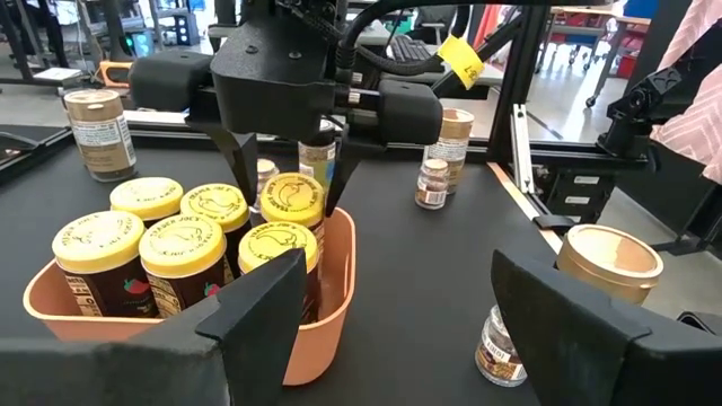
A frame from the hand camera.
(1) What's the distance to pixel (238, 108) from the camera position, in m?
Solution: Around 0.167 meters.
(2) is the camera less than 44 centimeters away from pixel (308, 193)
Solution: Yes.
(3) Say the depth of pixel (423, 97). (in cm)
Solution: Around 22.1 centimeters.
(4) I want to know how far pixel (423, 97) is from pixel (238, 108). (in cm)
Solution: Around 11.0 centimeters.
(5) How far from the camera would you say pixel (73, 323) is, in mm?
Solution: Around 207 millimeters.
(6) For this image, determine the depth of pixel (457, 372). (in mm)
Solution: Around 285 millimeters.
